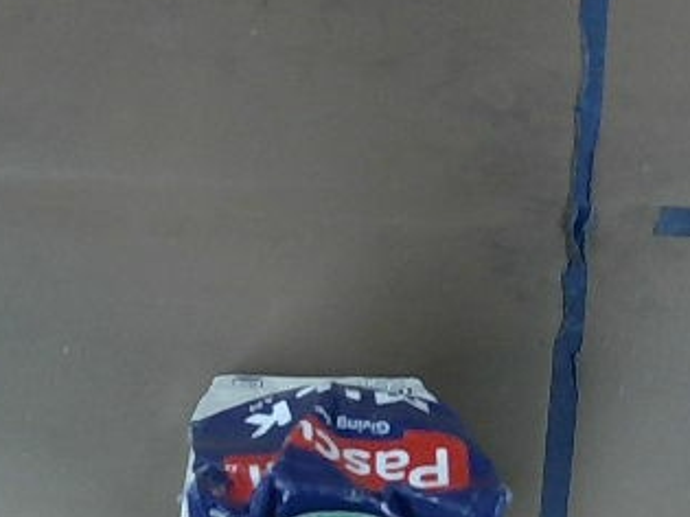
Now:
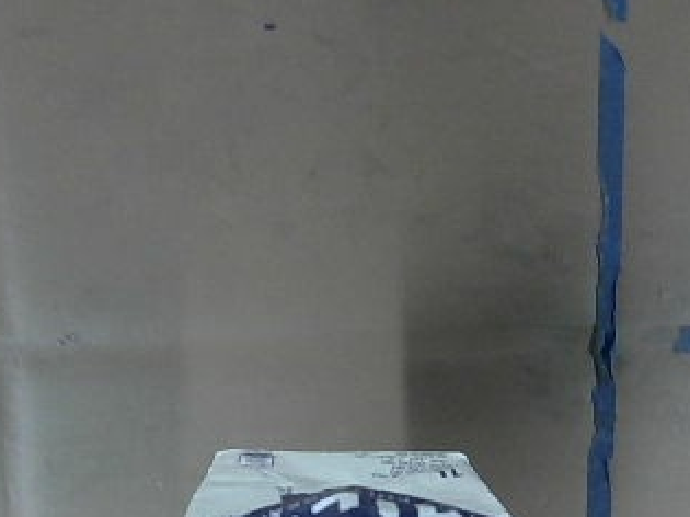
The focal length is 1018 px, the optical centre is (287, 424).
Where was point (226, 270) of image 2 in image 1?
[160, 105]
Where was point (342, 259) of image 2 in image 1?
[292, 102]
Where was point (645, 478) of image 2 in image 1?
[616, 377]
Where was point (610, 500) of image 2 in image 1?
[576, 400]
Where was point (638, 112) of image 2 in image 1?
out of view
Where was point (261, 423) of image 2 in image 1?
[189, 286]
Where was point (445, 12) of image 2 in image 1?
out of view
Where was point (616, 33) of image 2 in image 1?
out of view
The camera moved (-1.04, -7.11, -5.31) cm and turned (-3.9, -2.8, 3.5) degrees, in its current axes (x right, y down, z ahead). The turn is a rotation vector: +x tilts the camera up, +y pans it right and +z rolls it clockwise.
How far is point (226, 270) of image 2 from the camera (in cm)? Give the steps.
Match in image 1: (160, 105)
Lens distortion: small
Corrected for the turn = (160, 105) rotated by (3.9, 2.8, -3.5) degrees = (186, 36)
Disparity in y = 36 - 270 = -234 px
Pixels from centre = 36 - 424 = -388 px
Depth = (focal length * move down - pixels from centre * move ahead) / disparity = (1018 * (-7.11) - (-388) * (-5.31)) / (-234) = (-7237.98 - 2060.28) / (-234) = -9298.26 / (-234) = 39.7 cm
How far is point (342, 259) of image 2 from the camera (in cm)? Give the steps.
Match in image 1: (292, 102)
Lens distortion: small
Corrected for the turn = (292, 102) rotated by (3.9, 2.8, -3.5) degrees = (320, 22)
Disparity in y = 22 - 259 = -237 px
Pixels from centre = 22 - 424 = -402 px
Depth = (focal length * move down - pixels from centre * move ahead) / disparity = (1018 * (-7.11) - (-402) * (-5.31)) / (-237) = (-7237.98 - 2134.62) / (-237) = -9372.6 / (-237) = 39.5 cm
